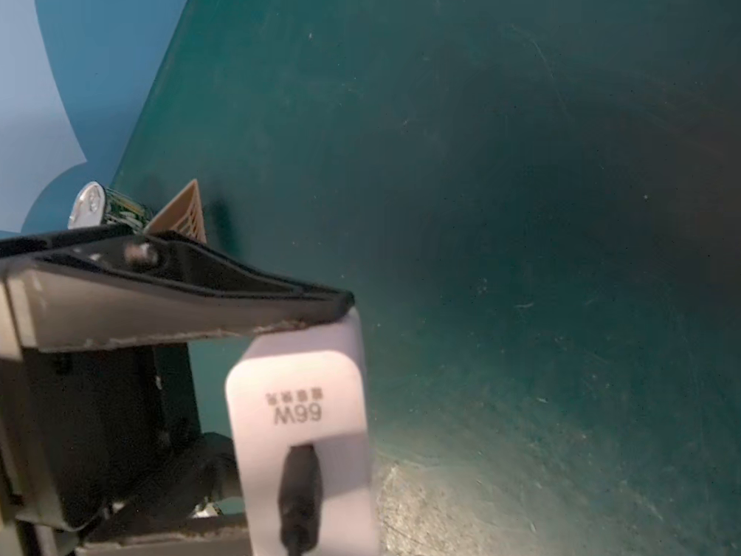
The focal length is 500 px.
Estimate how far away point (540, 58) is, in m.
0.315
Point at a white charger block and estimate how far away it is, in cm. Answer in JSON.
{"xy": [295, 394], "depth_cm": 10.6}
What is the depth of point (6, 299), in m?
0.127
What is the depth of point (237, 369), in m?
0.107
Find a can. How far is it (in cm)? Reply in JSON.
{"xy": [99, 207], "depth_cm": 54.0}
